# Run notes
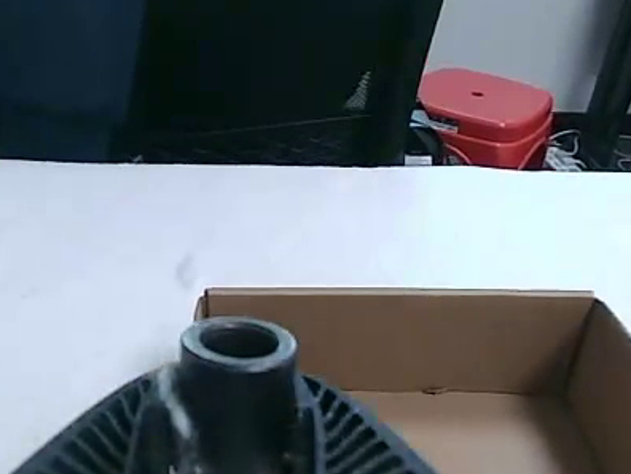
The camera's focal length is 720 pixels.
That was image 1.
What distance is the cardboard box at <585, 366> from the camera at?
277 mm

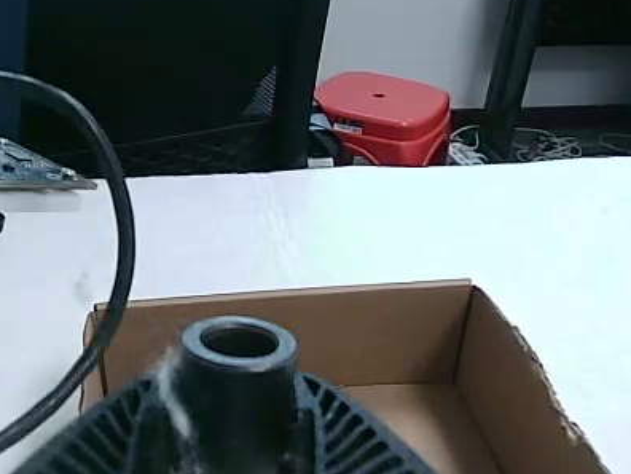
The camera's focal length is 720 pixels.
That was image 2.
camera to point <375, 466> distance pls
101 mm

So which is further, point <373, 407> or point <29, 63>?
Point <29, 63>

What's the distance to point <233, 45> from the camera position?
601 mm

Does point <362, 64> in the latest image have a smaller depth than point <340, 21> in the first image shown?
No

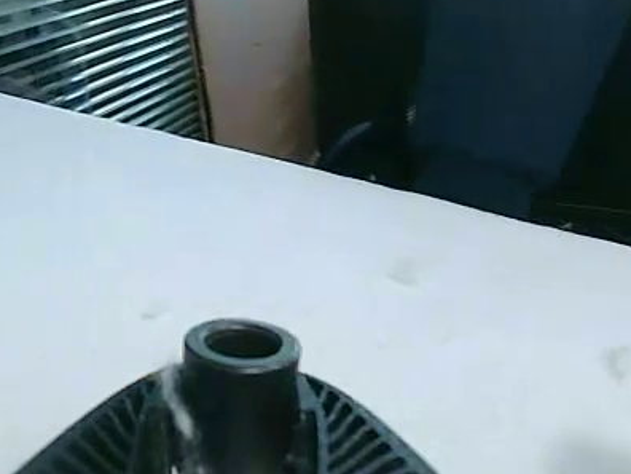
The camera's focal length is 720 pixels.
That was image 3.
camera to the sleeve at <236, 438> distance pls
116 mm

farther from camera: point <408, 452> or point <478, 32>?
Point <478, 32>

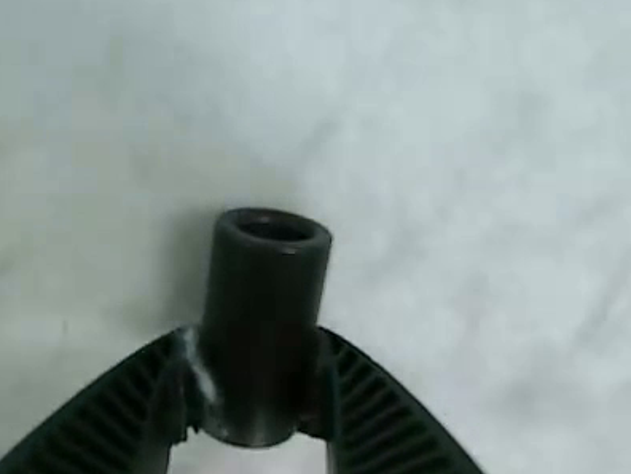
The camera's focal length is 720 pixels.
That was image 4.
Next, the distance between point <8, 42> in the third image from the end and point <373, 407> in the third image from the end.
332 mm

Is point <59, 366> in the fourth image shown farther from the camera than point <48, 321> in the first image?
No

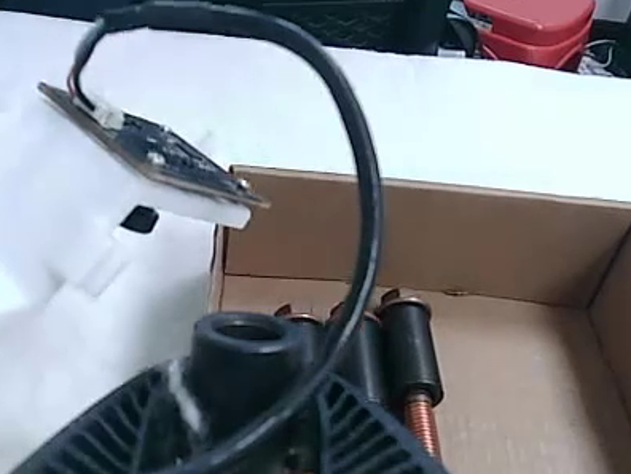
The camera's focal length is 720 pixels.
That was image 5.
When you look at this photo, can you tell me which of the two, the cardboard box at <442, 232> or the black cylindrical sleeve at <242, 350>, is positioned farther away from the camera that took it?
The cardboard box

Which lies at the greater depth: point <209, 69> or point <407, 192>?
Point <209, 69>

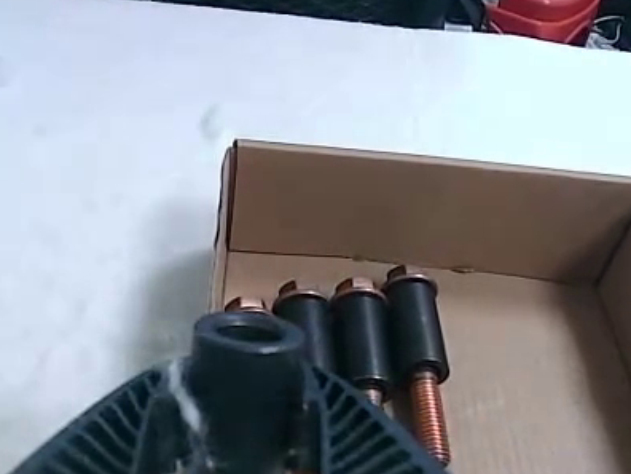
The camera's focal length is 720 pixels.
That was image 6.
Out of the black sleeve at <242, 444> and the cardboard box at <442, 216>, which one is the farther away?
The cardboard box

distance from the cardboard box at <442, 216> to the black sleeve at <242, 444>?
159 mm

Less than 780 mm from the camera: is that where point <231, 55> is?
Yes

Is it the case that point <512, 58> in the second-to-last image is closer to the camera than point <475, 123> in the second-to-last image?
No

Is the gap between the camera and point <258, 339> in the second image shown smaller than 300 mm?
Yes

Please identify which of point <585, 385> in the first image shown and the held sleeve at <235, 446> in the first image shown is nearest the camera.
The held sleeve at <235, 446> in the first image shown

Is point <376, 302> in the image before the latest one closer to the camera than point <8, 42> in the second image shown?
Yes

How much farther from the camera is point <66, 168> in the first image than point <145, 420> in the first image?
330 mm

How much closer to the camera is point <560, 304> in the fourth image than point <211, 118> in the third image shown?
1071 mm

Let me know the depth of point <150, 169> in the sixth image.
307 mm

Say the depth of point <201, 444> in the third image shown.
118 mm

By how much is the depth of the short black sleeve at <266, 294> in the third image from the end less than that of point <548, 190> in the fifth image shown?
239 mm

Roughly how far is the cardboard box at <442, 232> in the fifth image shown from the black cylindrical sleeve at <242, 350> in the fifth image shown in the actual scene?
160 mm

